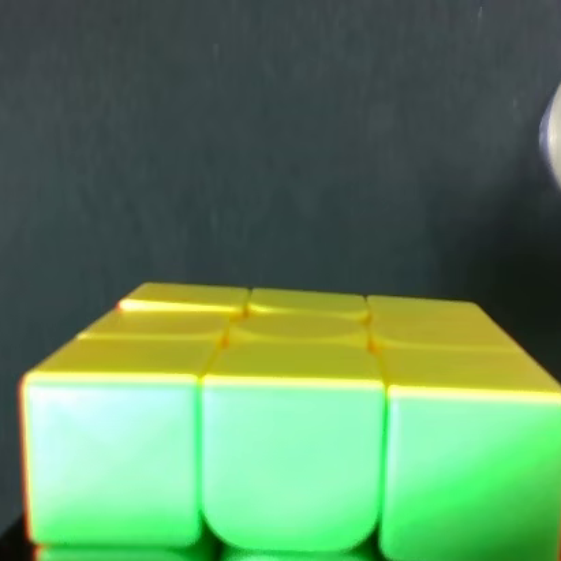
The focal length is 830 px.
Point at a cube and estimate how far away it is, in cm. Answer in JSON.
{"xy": [109, 406], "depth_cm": 8.4}
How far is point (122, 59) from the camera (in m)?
0.282
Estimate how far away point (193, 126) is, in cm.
28.5
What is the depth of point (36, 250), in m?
0.298
